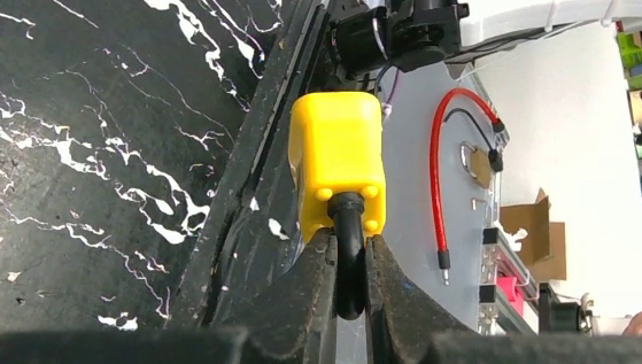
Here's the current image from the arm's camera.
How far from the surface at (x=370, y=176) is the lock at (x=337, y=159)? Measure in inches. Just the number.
0.4

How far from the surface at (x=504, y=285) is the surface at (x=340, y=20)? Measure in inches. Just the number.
23.0

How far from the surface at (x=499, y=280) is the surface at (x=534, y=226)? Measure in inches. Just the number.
58.2

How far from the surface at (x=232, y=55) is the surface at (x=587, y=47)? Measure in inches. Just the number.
119.1

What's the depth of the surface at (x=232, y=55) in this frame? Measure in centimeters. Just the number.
41.9

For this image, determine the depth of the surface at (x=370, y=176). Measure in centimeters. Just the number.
13.6

